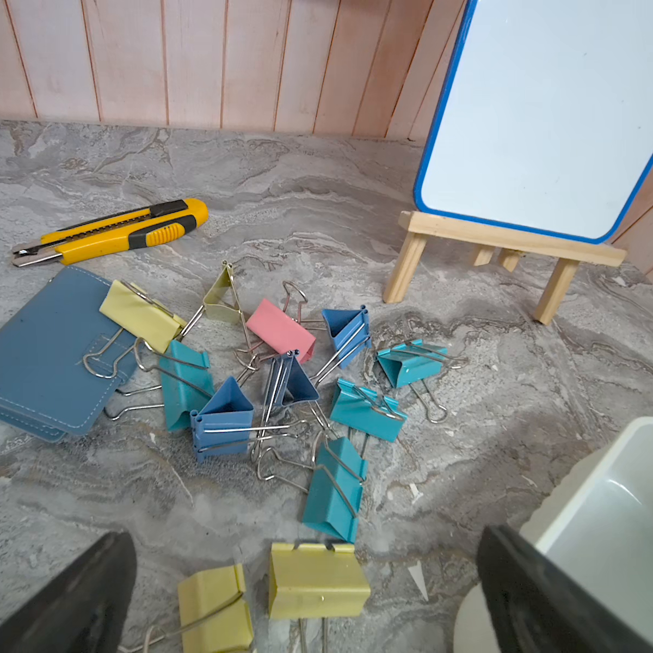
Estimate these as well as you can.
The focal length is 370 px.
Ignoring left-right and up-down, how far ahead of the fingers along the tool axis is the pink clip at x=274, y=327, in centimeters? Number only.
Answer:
18.1
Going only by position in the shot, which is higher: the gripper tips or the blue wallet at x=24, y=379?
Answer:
The blue wallet at x=24, y=379.
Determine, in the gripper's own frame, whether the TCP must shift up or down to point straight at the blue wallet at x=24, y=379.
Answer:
down
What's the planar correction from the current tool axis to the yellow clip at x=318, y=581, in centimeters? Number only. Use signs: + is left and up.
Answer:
[-0.6, -10.7]
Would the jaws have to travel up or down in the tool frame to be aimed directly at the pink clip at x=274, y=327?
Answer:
down
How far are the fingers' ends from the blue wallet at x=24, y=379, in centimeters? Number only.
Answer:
19.8
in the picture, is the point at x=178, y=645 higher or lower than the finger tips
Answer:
Lower.
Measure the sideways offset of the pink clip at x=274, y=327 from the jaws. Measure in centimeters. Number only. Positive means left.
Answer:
2.4
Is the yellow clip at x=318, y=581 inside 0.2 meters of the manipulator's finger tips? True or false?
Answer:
True.
